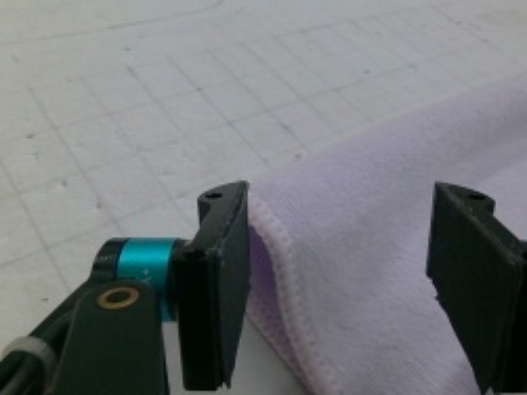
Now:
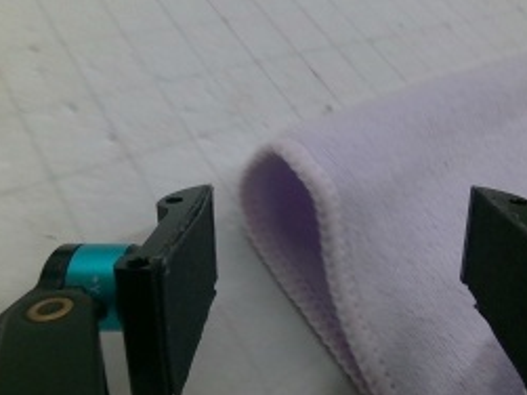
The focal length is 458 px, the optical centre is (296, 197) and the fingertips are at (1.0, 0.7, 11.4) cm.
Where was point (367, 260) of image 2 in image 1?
[326, 300]
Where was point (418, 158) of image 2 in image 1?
[389, 194]
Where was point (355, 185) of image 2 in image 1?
[313, 235]
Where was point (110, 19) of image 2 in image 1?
[96, 102]
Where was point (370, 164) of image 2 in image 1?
[331, 211]
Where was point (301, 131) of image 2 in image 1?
[264, 184]
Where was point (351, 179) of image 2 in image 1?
[309, 229]
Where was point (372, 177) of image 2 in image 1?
[333, 224]
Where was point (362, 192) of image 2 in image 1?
[319, 240]
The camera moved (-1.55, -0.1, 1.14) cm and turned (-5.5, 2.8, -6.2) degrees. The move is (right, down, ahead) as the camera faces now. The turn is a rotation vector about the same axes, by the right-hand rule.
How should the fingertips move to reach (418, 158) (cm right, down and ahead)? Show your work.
Match in image 1: (389, 194)
Lens distortion: small
Without the rotation = (389, 194) rotated by (5.5, -2.8, 6.2) degrees = (368, 159)
Shift in x = 368 - 418 = -50 px
Pixels from centre = 368 - 296 = 72 px
Depth = (focal length · move right - pixels from centre · move ahead) / shift = (458 · (-1.55) - 72 · 1.14) / (-50) = (-709.9 - 82.08) / (-50) = -791.98 / (-50) = 15.8 cm
Right of the camera = (x - centre x) · depth / focal length = (418 - 296) · 15.8 / 458 = 4.2 cm
Down from the camera = (y - centre y) · depth / focal length = (158 - 197) · 15.8 / 458 = -1.3 cm
Offset = (right, down, depth) - fingertips = (4.2, -1.3, 15.8) - (1.0, 0.7, 11.4) = (3.2, -2.0, 4.4) cm
Between the fingers? no
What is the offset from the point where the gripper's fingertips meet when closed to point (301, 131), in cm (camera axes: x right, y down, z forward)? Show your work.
Match in image 1: (264, 184)
Lens distortion: small
Without the rotation = (264, 184) rotated by (5.5, -2.8, 6.2) degrees = (245, 135)
Shift in x = 245 - 301 = -56 px
Pixels from centre = 245 - 296 = -51 px
Depth = (focal length · move right - pixels from centre · move ahead) / shift = (458 · (-1.55) - (-51) · 1.14) / (-56) = (-709.9 - (-58.14)) / (-56) = -651.76 / (-56) = 11.6 cm
Right of the camera = (x - centre x) · depth / focal length = (301 - 296) · 11.6 / 458 = 0.1 cm
Down from the camera = (y - centre y) · depth / focal length = (131 - 197) · 11.6 / 458 = -1.7 cm
Offset = (right, down, depth) - fingertips = (0.1, -1.7, 11.6) - (1.0, 0.7, 11.4) = (-0.9, -2.4, 0.2) cm
Between the fingers? no
